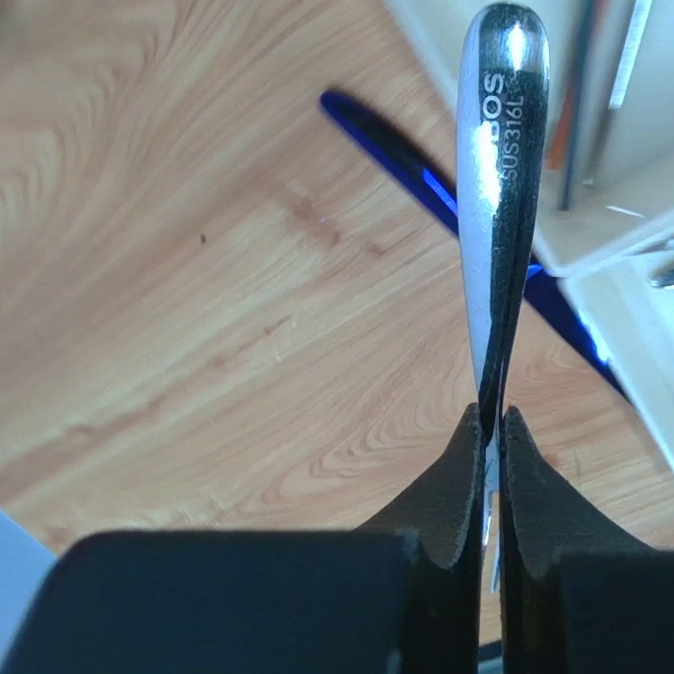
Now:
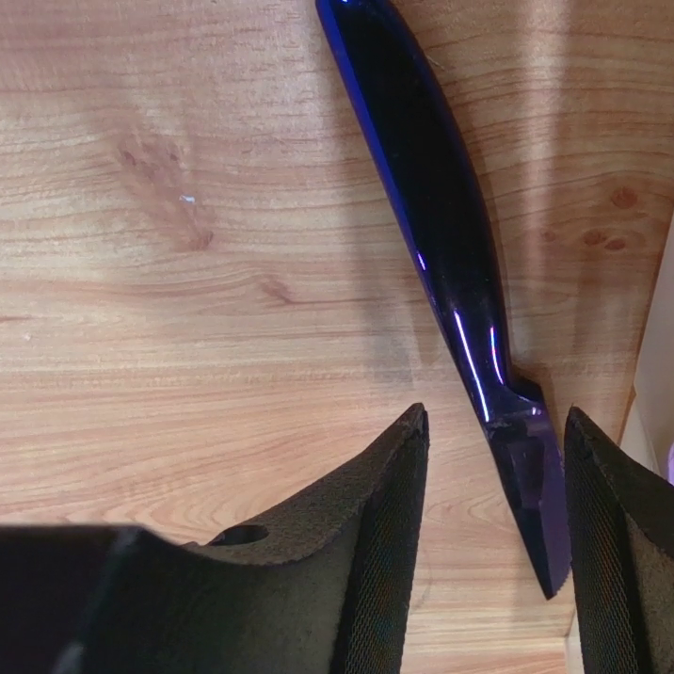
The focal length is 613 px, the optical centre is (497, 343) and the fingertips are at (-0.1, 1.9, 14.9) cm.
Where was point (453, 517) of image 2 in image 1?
[545, 372]
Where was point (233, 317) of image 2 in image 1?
[364, 274]
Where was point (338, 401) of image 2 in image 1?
[433, 304]
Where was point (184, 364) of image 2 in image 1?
[357, 312]
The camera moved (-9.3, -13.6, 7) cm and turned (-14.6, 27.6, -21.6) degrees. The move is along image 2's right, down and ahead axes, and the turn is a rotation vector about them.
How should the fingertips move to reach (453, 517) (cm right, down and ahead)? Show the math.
In image 1: (545, 372)
Lens distortion: small
With the camera's turn undone = (545, 372) rotated by (14.6, -27.6, 21.6) degrees = (255, 167)
Disparity in y = 167 - 517 = -350 px
Pixels from centre = 167 - 343 = -176 px
Depth = (focal length · move down - pixels from centre · move ahead) / disparity = (613 · (-13.6) - (-176) · 7) / (-350) = (-8336.8 - (-1232)) / (-350) = -7104.8 / (-350) = 20.3 cm
Right of the camera = (x - centre x) · depth / focal length = (453 - 497) · 20.3 / 613 = -1.5 cm
Down from the camera = (y - centre y) · depth / focal length = (517 - 343) · 20.3 / 613 = 5.8 cm
Offset = (right, down, depth) - fingertips = (-1.5, 5.8, 20.3) - (-0.1, 1.9, 14.9) = (-1.4, 3.9, 5.4) cm
Between the fingers? no
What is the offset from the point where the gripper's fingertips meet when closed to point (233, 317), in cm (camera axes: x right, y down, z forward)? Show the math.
In image 1: (364, 274)
Lens distortion: small
With the camera's turn undone = (364, 274) rotated by (14.6, -27.6, 21.6) degrees = (52, -66)
Disparity in y = -66 - 317 = -383 px
Pixels from centre = -66 - 343 = -409 px
Depth = (focal length · move down - pixels from centre · move ahead) / disparity = (613 · (-13.6) - (-409) · 7) / (-383) = (-8336.8 - (-2863)) / (-383) = -5473.8 / (-383) = 14.3 cm
Right of the camera = (x - centre x) · depth / focal length = (233 - 497) · 14.3 / 613 = -6.2 cm
Down from the camera = (y - centre y) · depth / focal length = (317 - 343) · 14.3 / 613 = -0.6 cm
Offset = (right, down, depth) - fingertips = (-6.2, -0.6, 14.3) - (-0.1, 1.9, 14.9) = (-6.1, -2.5, -0.6) cm
Between the fingers? no
